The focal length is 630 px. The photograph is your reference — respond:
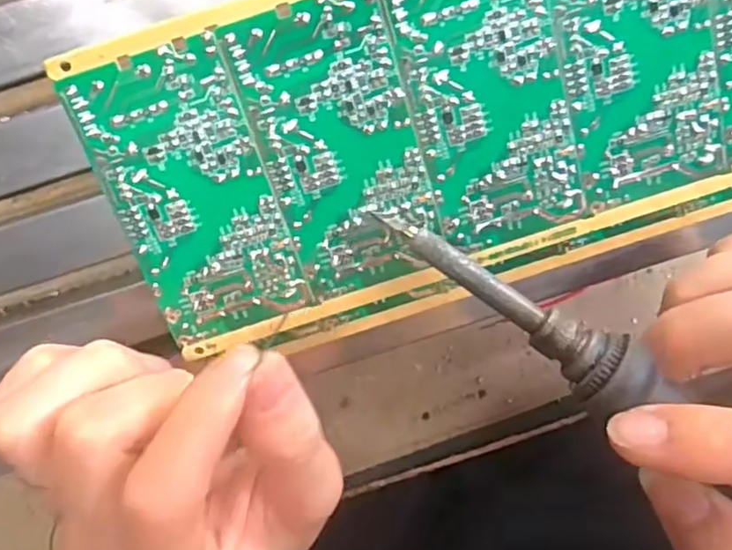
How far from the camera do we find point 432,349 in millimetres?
287

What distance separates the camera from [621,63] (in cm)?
17.1

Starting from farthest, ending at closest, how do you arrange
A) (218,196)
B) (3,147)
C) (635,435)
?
(3,147), (218,196), (635,435)

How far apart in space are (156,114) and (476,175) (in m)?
0.09

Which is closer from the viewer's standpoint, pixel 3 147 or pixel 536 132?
pixel 536 132

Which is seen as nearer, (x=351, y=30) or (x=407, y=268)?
(x=351, y=30)

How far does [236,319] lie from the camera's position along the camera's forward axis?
0.19 meters

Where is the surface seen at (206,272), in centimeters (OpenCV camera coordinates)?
(-4.7, -0.1, 18.6)

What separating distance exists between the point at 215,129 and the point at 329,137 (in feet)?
0.10

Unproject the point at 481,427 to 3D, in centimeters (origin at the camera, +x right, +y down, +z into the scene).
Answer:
(5.1, 6.7, 28.7)

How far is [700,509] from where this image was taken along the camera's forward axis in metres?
0.16

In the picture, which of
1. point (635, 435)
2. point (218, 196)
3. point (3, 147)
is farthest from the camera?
point (3, 147)

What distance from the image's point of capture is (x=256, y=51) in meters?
0.16

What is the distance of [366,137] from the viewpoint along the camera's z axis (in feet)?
0.57

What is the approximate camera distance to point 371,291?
7.70 inches

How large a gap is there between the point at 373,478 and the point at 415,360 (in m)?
0.06

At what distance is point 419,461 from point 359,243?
14.1 centimetres

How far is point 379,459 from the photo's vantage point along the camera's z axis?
29.0cm

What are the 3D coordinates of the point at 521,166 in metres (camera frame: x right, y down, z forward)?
(0.045, -0.032, 0.182)

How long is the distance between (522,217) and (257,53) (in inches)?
3.58

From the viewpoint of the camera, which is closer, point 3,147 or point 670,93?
point 670,93

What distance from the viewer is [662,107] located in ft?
0.58

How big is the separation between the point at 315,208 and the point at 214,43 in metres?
0.05
